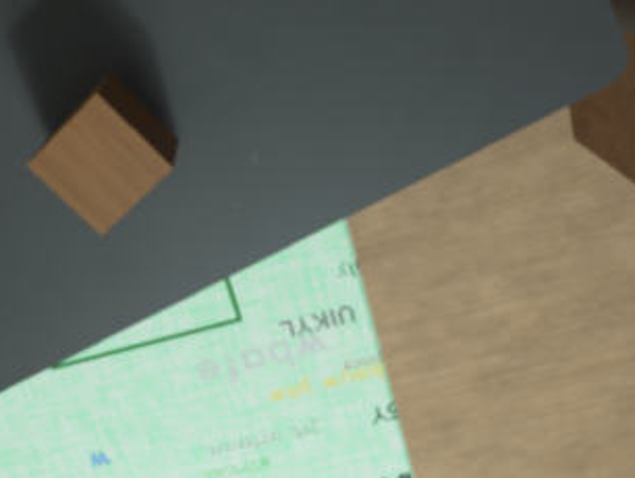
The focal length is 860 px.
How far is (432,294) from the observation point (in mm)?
1337

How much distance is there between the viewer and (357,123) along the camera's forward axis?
0.38m

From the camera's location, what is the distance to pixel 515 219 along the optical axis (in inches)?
51.33

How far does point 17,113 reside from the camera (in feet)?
1.21

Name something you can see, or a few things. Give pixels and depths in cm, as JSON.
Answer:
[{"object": "cube", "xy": [106, 154], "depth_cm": 33.6}]

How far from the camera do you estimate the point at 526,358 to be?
4.563 ft

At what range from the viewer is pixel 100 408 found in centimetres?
42.6

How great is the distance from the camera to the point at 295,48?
37.0 cm

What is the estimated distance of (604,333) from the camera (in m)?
1.39
